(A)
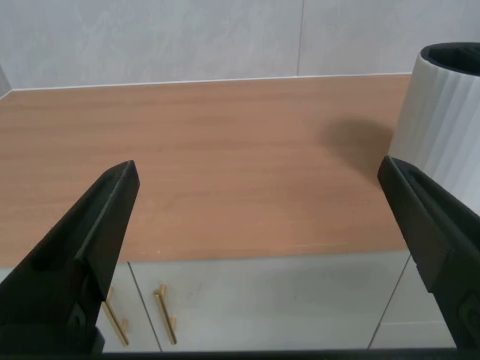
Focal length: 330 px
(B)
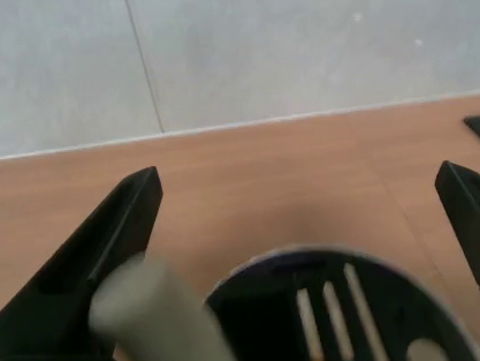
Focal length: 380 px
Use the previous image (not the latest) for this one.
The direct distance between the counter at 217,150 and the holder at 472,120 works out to 0.39m.
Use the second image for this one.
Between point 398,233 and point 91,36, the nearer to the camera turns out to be point 398,233.
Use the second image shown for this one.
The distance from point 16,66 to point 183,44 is 0.24m.
